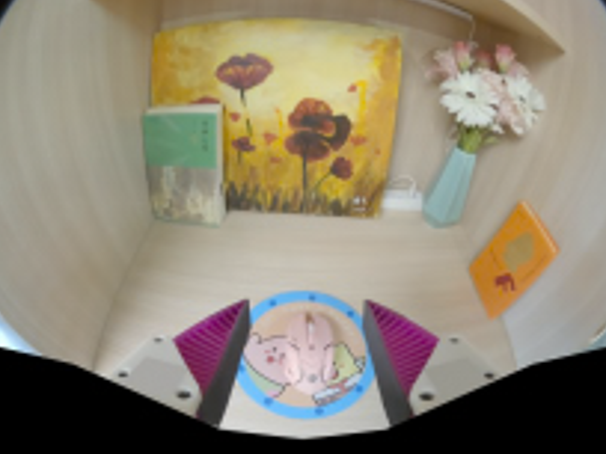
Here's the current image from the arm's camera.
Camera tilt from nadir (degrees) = 46
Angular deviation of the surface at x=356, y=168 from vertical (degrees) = 11
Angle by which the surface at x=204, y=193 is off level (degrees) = 76
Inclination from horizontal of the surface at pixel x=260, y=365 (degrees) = 1
